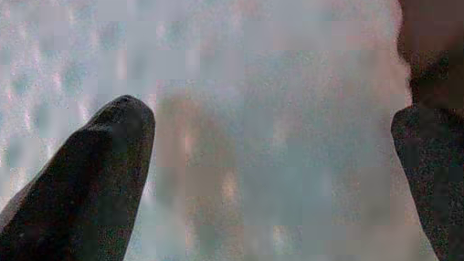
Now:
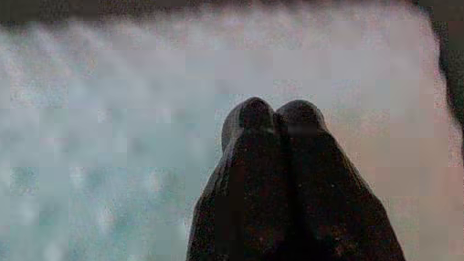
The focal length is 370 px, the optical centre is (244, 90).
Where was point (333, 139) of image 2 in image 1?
on the gripper
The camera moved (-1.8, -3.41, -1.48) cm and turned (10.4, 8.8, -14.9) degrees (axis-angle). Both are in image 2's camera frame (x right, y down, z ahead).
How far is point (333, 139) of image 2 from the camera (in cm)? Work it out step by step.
Same point in image 1: it moves with the camera, so can't triangulate
Depth by eye: about 7.6 cm
